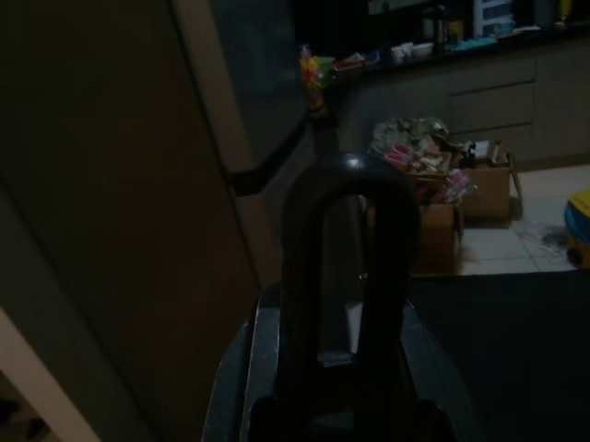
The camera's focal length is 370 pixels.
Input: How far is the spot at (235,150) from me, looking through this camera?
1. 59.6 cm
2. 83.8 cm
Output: 1
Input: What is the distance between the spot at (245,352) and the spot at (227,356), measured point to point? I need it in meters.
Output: 0.005 m
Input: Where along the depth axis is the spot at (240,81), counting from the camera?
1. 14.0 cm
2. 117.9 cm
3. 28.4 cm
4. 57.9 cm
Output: 4
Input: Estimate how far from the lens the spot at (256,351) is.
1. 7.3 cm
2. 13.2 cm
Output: 1
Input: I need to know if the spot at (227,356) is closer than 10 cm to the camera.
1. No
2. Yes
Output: 2
